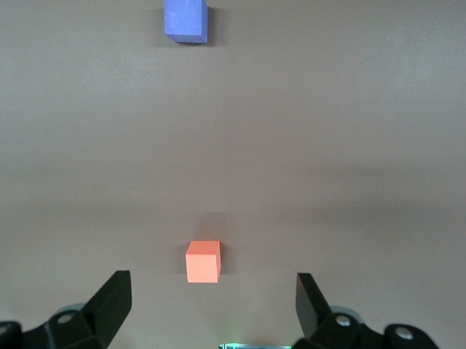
According to the wrist camera, the blue block at <185, 14> sits relative to the claw's center line at 27.9 centimetres up.
For alignment with the blue block at <185, 14>, the direction of travel is left.
From the fingertips, the distance to the orange block at <202, 254> comes to 40.5 centimetres.
Ignoring sideways offset, the blue block at <185, 14> is ahead of the fingertips along the approach axis by 31.0 centimetres.
